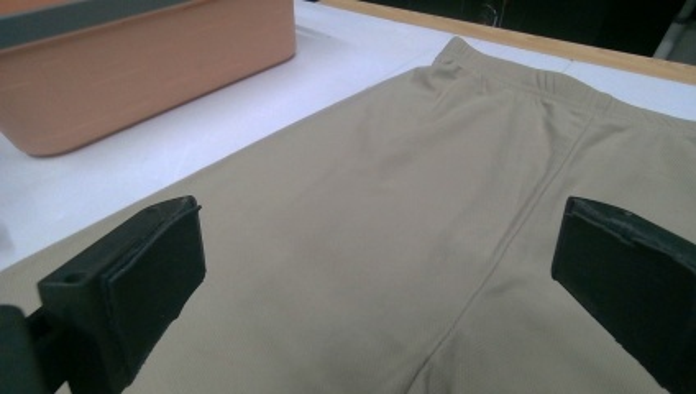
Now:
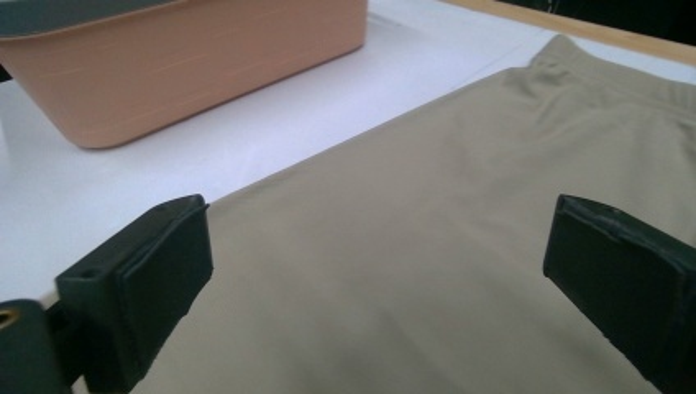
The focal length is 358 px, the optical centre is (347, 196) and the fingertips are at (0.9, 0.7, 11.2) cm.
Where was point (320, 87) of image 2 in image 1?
[254, 93]
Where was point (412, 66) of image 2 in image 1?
[336, 71]
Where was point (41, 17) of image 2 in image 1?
out of view
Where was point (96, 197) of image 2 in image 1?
[45, 196]
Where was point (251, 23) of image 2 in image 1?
[185, 39]
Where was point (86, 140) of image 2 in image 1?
[35, 148]
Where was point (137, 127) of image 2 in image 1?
[82, 135]
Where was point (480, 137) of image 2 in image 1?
[384, 123]
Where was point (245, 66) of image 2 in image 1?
[182, 77]
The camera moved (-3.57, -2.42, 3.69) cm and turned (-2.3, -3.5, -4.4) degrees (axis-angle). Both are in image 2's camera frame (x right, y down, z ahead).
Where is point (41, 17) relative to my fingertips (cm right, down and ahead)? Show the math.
Match in image 1: out of view, so can't triangulate
Depth ≈ 16.7 cm
Right of the camera = (x - centre x) * depth / focal length = (41 - 347) * 16.7 / 358 = -14.3 cm
Down from the camera = (y - centre y) * depth / focal length = (17 - 196) * 16.7 / 358 = -8.3 cm
From the fingertips = (right, down, depth) - fingertips = (-14.3, -8.3, 16.7) - (0.9, 0.7, 11.2) = (-15.2, -9.0, 5.5) cm
Between the fingers? no
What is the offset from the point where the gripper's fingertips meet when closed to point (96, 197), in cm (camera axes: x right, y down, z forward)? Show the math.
Match in image 1: (45, 196)
Lens distortion: small
With the camera's turn undone = (45, 196) rotated by (2.3, 3.5, 4.4) degrees = (81, 161)
Disparity in y = 161 - 197 = -36 px
Pixels from centre = 161 - 196 = -35 px
Depth = (focal length * move down - pixels from centre * move ahead) / disparity = (358 * (-2.42) - (-35) * 3.69) / (-36) = (-866.36 - (-129.15)) / (-36) = -737.21 / (-36) = 20.5 cm
Right of the camera = (x - centre x) * depth / focal length = (96 - 347) * 20.5 / 358 = -14.4 cm
Down from the camera = (y - centre y) * depth / focal length = (197 - 196) * 20.5 / 358 = 0.1 cm
From the fingertips = (right, down, depth) - fingertips = (-14.4, 0.1, 20.5) - (0.9, 0.7, 11.2) = (-15.3, -0.6, 9.3) cm
Between the fingers? no
